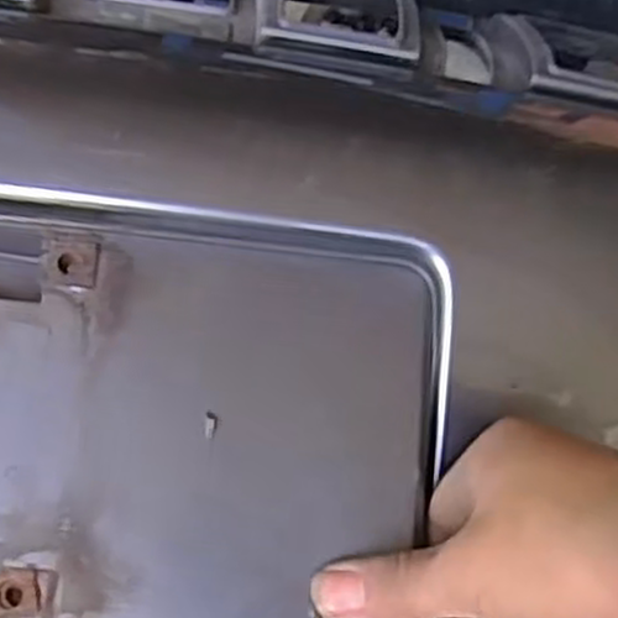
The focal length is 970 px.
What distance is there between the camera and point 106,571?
1.051 feet

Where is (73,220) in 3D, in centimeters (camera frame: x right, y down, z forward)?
(-8.6, -3.2, 34.5)

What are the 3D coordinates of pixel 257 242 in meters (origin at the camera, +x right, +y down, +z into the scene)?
(-0.019, -0.024, 0.349)

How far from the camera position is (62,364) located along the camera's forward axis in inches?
13.13

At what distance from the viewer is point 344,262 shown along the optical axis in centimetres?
35.1

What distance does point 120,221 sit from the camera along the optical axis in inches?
13.62

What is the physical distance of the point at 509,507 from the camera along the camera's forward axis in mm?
281

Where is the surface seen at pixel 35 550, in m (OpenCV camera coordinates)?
(-0.093, 0.082, 0.320)

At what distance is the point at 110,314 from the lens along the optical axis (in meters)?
0.34

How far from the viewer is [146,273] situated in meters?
0.34

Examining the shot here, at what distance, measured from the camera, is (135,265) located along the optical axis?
0.34 meters

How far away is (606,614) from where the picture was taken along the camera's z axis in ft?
0.84
